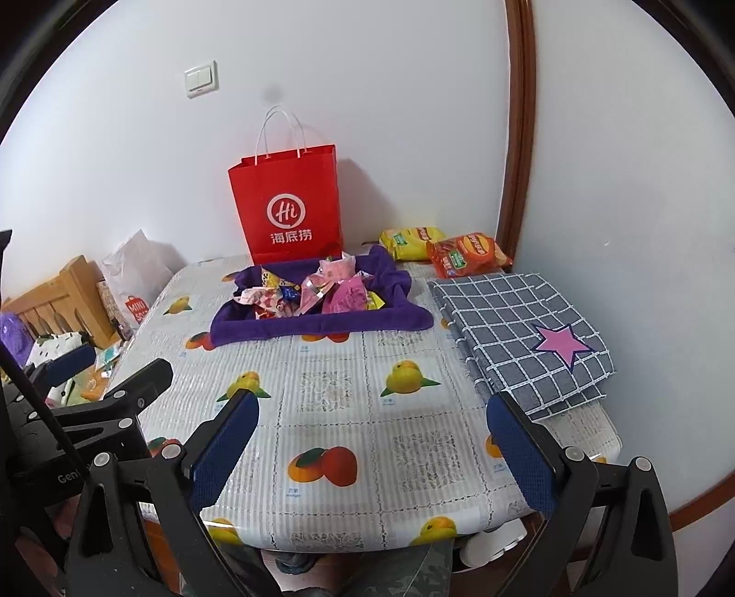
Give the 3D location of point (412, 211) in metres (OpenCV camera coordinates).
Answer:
(0.106, -0.278, 0.733)

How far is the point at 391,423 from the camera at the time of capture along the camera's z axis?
0.347m

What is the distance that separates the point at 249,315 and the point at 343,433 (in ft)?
1.048

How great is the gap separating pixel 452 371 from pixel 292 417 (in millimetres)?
242

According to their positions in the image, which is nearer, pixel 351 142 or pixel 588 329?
pixel 588 329

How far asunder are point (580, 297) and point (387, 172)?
556 mm

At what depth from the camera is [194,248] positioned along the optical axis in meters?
0.711

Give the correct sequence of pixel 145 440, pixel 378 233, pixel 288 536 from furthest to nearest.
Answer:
pixel 378 233
pixel 145 440
pixel 288 536

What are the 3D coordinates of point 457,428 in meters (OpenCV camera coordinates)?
(0.108, 0.148, 0.334)

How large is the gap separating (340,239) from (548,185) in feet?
1.780

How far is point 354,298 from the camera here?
49.2 cm

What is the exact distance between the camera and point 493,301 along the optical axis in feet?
1.663

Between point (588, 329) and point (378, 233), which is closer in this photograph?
point (588, 329)

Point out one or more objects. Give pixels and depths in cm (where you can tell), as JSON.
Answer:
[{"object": "pink star", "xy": [565, 346], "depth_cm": 39.2}, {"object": "wall switch", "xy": [201, 79]}]

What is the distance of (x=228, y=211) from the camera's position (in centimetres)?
66.3

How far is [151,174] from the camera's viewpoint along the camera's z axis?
54.1 centimetres

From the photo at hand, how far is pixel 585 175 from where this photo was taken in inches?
16.42

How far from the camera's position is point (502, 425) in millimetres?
98
